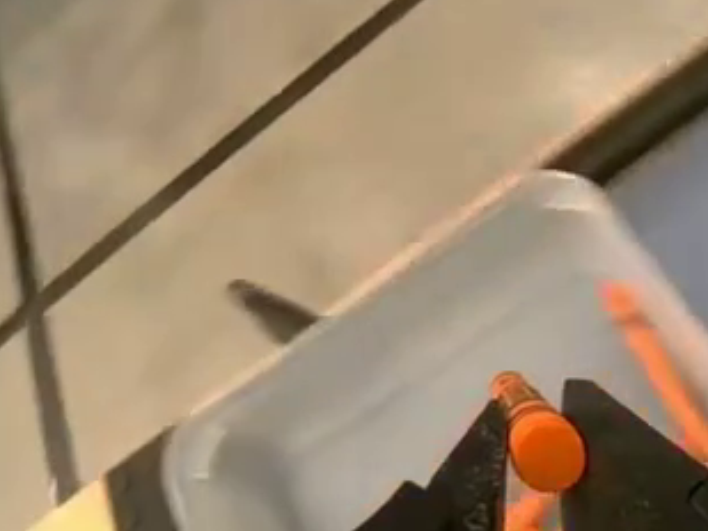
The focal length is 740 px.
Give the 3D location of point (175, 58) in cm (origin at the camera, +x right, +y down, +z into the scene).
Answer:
(-47.2, -55.5, 207.8)

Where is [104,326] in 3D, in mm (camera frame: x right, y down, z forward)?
(-568, 142, 1773)

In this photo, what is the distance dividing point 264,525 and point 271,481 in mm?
21

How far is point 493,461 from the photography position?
0.257 ft

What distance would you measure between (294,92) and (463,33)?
0.430 metres

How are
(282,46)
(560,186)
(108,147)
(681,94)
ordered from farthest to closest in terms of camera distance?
(108,147) > (282,46) > (681,94) > (560,186)

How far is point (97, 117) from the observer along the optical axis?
2.160 m

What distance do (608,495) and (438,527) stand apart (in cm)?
1.9

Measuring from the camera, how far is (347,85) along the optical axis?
66.44 inches

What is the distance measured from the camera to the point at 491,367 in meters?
0.300

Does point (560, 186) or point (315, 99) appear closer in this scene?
point (560, 186)

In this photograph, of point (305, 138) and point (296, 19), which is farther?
point (296, 19)

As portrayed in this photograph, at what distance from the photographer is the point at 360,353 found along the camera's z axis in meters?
0.292

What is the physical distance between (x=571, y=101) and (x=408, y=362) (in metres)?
1.167

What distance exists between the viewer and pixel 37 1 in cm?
265.9

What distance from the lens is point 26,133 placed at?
2.328 m

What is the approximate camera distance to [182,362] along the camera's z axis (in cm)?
160.0

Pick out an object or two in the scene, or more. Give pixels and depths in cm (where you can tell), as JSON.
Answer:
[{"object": "orange crayon", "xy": [541, 445], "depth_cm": 8.3}, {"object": "clear bin", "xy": [381, 392]}]
